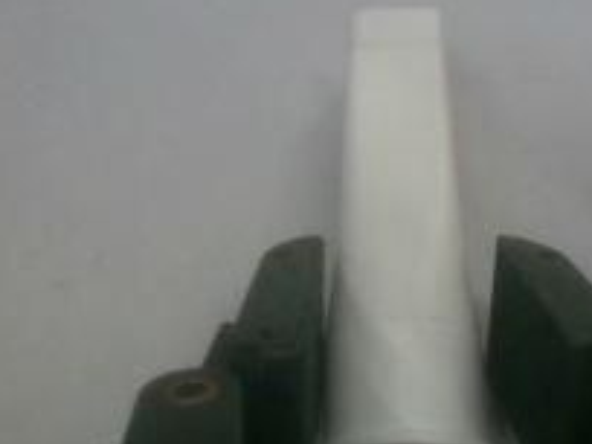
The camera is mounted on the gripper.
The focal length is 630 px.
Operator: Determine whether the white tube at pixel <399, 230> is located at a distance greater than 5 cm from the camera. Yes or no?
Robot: yes
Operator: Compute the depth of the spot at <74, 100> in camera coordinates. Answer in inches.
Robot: That's 6.1 in.
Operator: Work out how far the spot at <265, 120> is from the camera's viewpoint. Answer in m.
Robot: Depth: 0.144 m.
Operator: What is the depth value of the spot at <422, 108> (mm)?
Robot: I'd say 112 mm.
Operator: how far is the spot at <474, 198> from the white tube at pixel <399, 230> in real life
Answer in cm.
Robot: Approximately 3.5 cm.
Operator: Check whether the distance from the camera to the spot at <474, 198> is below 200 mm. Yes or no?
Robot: yes
